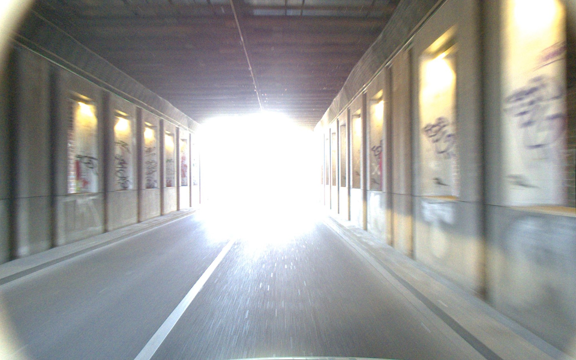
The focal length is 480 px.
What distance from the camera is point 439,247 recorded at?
7.42 meters

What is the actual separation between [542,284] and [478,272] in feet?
5.61

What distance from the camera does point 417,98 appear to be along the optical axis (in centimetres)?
849

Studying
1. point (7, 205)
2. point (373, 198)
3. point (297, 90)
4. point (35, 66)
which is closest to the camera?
point (7, 205)

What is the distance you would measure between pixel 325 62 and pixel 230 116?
12702 mm

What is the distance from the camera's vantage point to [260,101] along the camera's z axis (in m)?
19.6

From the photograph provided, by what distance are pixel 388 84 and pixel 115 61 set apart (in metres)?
7.33

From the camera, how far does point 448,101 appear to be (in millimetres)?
8274

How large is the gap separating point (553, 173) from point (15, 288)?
709 cm

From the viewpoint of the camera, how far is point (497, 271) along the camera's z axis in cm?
542

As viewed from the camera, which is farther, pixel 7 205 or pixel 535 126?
pixel 7 205

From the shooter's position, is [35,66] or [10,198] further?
[35,66]

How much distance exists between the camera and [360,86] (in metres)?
15.0

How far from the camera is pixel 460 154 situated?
653cm

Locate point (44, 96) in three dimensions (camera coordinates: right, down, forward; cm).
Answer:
(-506, -156, 988)

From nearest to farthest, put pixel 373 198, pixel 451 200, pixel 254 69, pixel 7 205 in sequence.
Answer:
pixel 451 200, pixel 7 205, pixel 373 198, pixel 254 69

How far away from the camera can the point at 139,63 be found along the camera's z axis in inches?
521

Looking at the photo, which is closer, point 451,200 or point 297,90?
point 451,200

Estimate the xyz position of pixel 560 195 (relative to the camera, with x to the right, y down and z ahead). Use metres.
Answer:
(2.86, 0.18, 5.17)

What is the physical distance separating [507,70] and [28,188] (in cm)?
850

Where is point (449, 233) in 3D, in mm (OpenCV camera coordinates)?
(2221, 757, 6850)

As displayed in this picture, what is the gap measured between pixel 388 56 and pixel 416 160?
3.57 metres

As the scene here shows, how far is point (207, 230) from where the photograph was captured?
14.7m
